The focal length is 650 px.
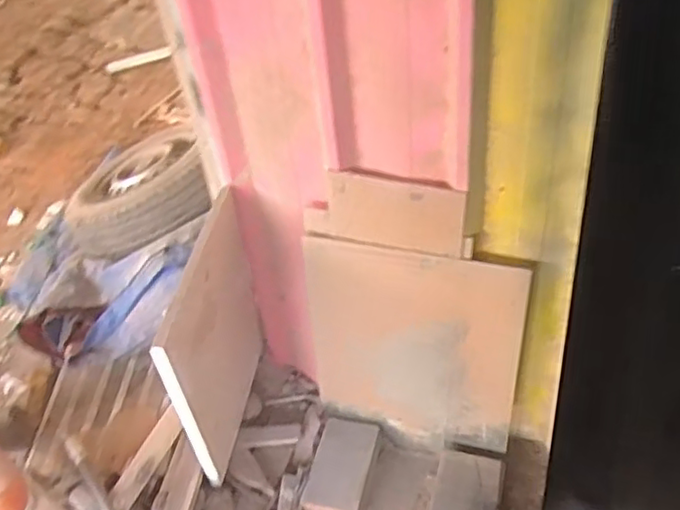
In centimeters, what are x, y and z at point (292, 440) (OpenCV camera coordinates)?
(-11.9, 46.3, 163.0)

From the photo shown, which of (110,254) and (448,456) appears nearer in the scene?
(448,456)

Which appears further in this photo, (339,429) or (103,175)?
(103,175)

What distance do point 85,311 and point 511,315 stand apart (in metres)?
1.127

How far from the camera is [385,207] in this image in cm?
126.8

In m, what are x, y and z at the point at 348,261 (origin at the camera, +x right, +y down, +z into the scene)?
(0.018, 0.013, 1.351)

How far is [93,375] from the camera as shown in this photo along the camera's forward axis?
5.602 feet

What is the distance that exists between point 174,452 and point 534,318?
34.47 inches

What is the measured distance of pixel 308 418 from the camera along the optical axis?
1.665 m

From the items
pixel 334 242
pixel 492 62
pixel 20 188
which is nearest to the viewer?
pixel 492 62

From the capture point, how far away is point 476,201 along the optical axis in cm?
119.9

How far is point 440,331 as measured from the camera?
1398mm

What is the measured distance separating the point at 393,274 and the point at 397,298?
2.49 inches

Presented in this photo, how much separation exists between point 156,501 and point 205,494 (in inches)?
4.29

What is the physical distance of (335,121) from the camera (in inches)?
47.24

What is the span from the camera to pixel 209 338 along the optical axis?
1333mm

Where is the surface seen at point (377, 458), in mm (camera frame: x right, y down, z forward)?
(90, 487, 1564)

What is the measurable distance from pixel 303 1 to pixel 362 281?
22.35 inches

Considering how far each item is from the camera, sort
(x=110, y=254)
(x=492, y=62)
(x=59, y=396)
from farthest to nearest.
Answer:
1. (x=110, y=254)
2. (x=59, y=396)
3. (x=492, y=62)

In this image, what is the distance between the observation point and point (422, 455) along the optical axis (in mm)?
1599

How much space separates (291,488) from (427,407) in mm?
373

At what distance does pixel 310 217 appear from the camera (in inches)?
53.24

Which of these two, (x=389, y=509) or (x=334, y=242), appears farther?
(x=389, y=509)
